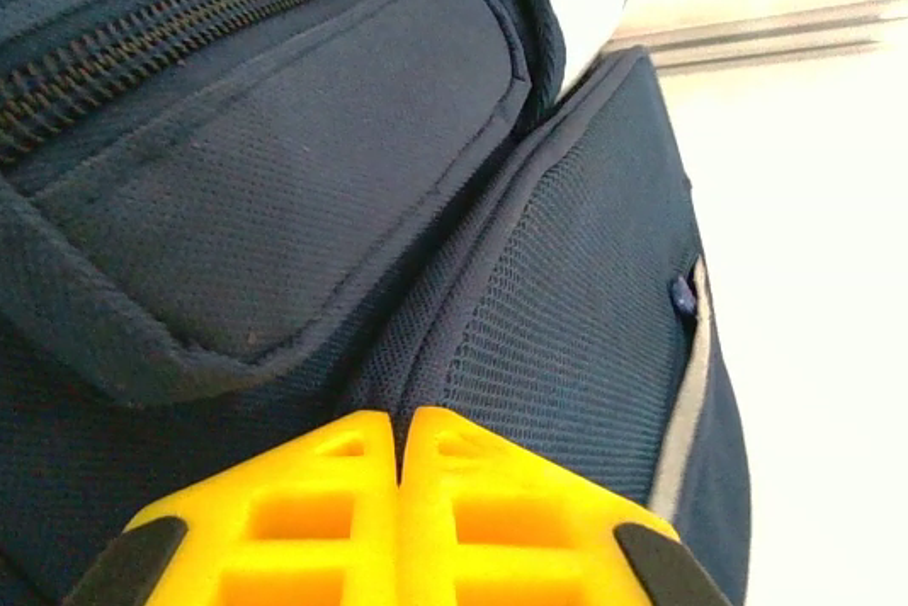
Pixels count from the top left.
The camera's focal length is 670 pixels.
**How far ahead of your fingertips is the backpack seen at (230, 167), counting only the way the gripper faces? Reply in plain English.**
0.019m in the pointing direction.

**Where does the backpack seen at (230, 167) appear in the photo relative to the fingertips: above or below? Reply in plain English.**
The backpack seen at (230, 167) appears above the fingertips in the photo.

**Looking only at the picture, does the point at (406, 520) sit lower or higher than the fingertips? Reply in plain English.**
The point at (406, 520) is lower in the picture.

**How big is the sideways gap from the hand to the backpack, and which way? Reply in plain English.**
Approximately 0.024m left.

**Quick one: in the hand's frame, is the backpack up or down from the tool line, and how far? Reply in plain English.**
0.035m up relative to the gripper axis.

